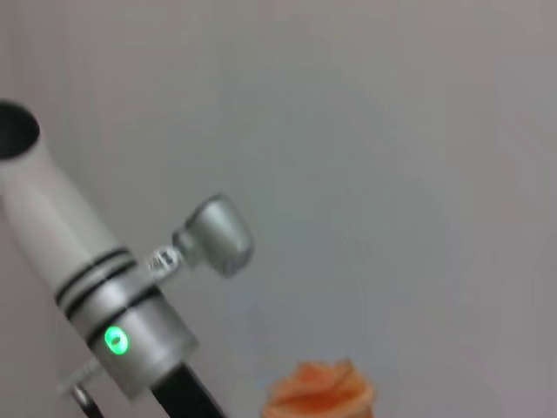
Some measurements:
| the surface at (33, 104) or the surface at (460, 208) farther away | surface at (33, 104) |
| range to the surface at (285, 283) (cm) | 68.8 |
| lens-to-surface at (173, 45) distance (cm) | 77.0 |
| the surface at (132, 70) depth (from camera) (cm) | 84.6 |
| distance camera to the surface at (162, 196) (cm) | 84.4 |
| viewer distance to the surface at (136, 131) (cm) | 86.3 |
